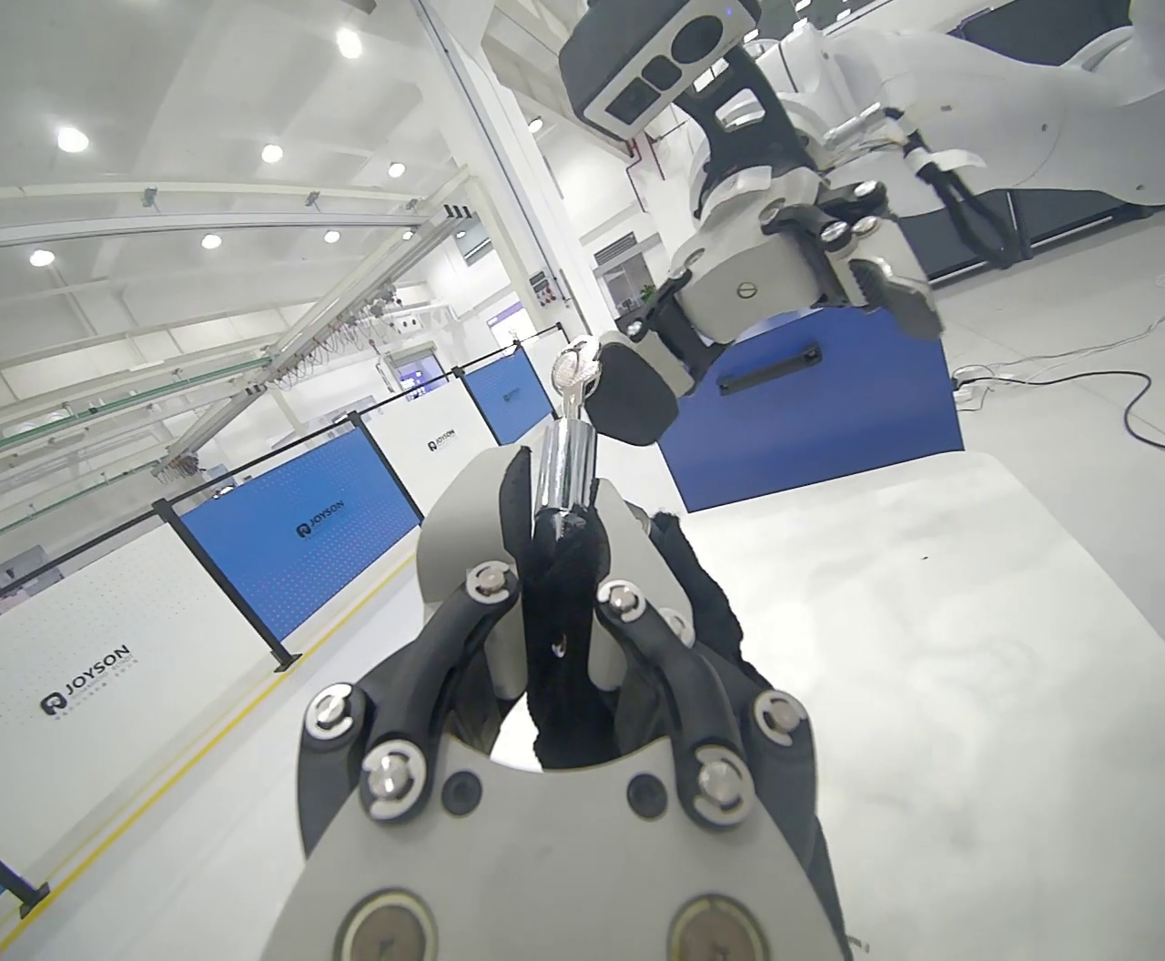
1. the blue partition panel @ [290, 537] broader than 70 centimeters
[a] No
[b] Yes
b
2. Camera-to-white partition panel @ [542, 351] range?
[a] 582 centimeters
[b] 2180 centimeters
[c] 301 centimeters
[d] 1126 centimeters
a
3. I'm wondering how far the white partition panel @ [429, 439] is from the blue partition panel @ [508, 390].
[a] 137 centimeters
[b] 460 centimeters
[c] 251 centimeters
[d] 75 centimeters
a
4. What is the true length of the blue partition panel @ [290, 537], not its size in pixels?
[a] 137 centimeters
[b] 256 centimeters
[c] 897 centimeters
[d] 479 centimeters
a
